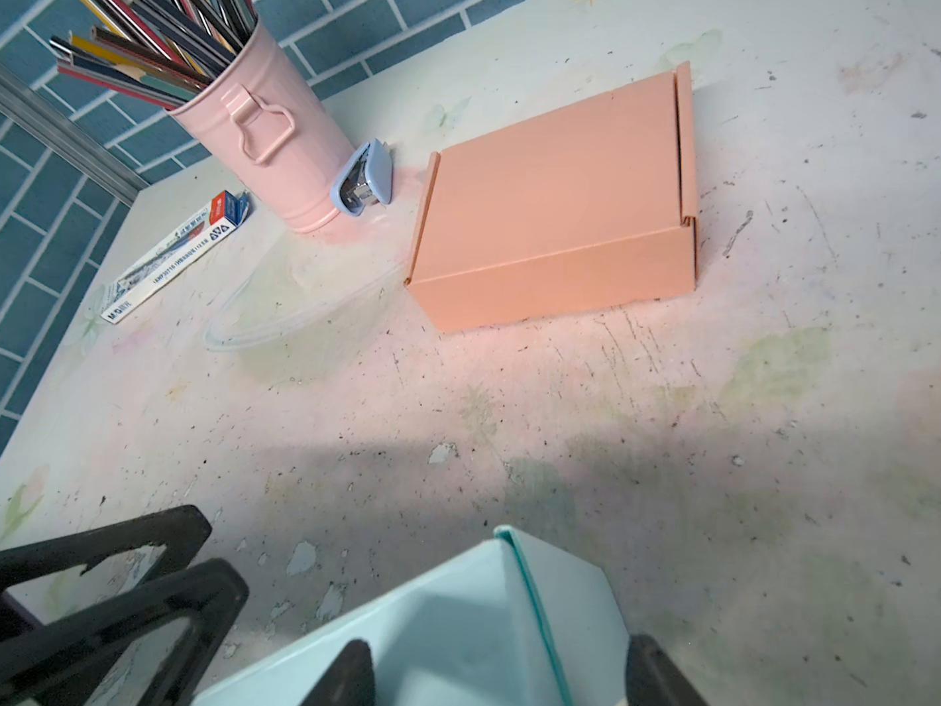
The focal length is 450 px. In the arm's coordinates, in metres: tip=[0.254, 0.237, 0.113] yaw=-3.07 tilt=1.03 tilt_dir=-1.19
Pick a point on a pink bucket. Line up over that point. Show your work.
Pink bucket: at (256, 117)
Spot straight below the gripper: (610, 661)
Offset right in the image ≈ -0.189 m
Offset up in the image ≈ 0.324 m
Image right, in the arm's axes = (cos(yaw), sin(yaw)) = (cos(-3.07), sin(-3.07)) = (-0.997, -0.072)
Image up, in the arm's axes = (-sin(yaw), cos(yaw)) = (0.072, -0.997)
Move = offset right × image right + offset up × image up = -0.189 × (-0.997, -0.072) + 0.324 × (0.072, -0.997) = (0.212, -0.309) m
New position = tip + move = (0.254, 0.237) + (0.212, -0.309) = (0.466, -0.072) m
Distance to move = √(0.212² + (-0.309)²) = 0.375 m
Already lined up (within 0.02 m)? 0.375 ≥ 0.02, so no
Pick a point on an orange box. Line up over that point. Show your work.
Orange box: at (556, 213)
Spot straight below the gripper: (610, 661)
Offset right in the image ≈ 0.008 m (as if seen from straight overhead; perspective puts the point's pixel left of the landing spot)
Offset up in the image ≈ 0.186 m
Image right, in the arm's axes = (cos(yaw), sin(yaw)) = (cos(-3.07), sin(-3.07)) = (-0.997, -0.072)
Image up, in the arm's axes = (-sin(yaw), cos(yaw)) = (0.072, -0.997)
Move = offset right × image right + offset up × image up = 0.008 × (-0.997, -0.072) + 0.186 × (0.072, -0.997) = (0.005, -0.186) m
New position = tip + move = (0.254, 0.237) + (0.005, -0.186) = (0.259, 0.051) m
Distance to move = √(0.005² + (-0.186)²) = 0.186 m
Already lined up (within 0.02 m)? 0.186 ≥ 0.02, so no
